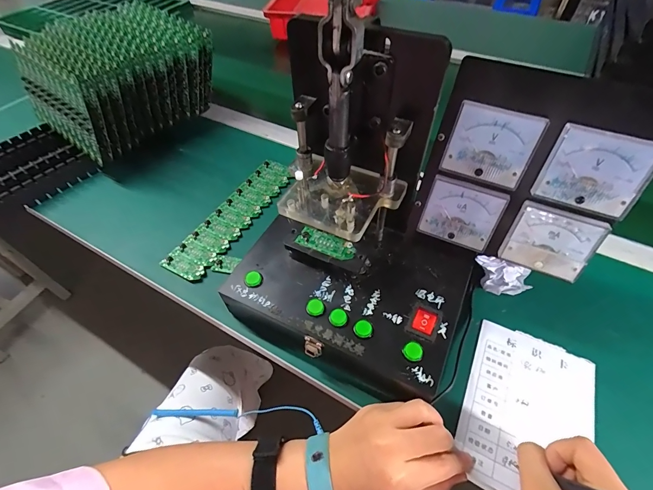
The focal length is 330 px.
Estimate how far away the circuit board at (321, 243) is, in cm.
32.9
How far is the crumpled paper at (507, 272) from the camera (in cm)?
37.8
